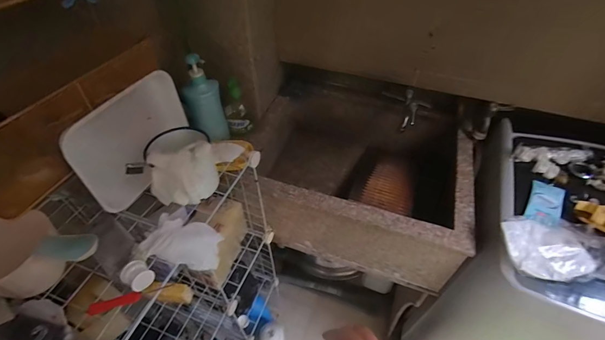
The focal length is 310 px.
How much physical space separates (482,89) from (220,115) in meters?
0.700

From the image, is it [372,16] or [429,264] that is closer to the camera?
[429,264]

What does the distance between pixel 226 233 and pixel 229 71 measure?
42.5 cm

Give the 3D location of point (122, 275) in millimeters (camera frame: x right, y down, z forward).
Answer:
(-254, 149, 437)

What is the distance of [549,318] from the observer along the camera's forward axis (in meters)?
0.937

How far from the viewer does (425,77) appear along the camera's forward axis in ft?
2.747

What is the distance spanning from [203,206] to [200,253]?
28.5 centimetres

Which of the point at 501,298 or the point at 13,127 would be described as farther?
the point at 501,298

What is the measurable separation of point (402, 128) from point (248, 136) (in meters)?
0.433

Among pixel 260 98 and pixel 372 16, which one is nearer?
pixel 372 16

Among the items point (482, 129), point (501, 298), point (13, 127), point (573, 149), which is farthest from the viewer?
point (501, 298)

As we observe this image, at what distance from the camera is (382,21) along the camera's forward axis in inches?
31.86

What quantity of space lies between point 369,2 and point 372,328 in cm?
117.8

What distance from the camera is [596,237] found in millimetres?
540

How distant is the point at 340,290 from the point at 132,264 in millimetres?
1071

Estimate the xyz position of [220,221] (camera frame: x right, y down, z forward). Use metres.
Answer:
(-0.199, 0.125, 0.750)

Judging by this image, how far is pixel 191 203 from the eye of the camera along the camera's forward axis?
50.5 cm

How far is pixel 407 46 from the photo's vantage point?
0.814m

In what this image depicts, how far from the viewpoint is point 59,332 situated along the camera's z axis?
391 mm

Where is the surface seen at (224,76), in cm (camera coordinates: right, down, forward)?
(-21.0, -25.0, 83.1)

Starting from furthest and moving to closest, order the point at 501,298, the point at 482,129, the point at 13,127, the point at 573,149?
the point at 501,298 > the point at 482,129 > the point at 573,149 > the point at 13,127

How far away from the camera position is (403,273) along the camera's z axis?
788mm

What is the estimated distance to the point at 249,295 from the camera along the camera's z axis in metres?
1.033
